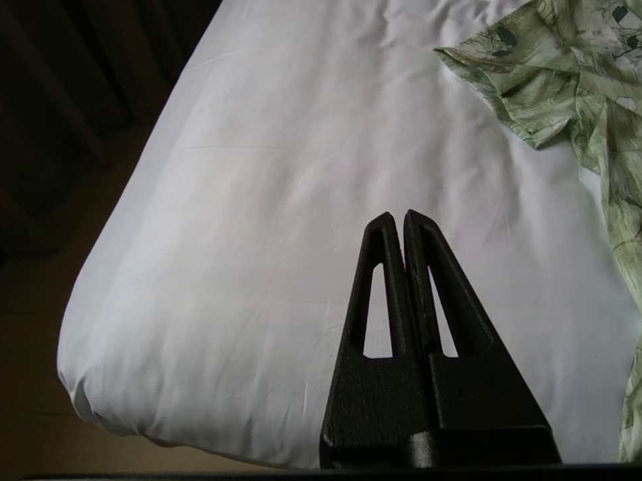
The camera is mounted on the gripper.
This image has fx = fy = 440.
Input: What depth does the camera see point column 205, row 85 at? In cm, please.
Output: 42.7 cm
Input: I'd like to know the distance between point column 398, row 97 and point column 126, row 300. In cm, please.
Output: 30.6 cm
Input: Could you tell me how far apart point column 205, row 85 and point column 148, row 51 really are? In cm, please.
Output: 109.3 cm
Input: Tell me the distance between the camera and point column 148, row 51. In cm, please.
Output: 135.1 cm
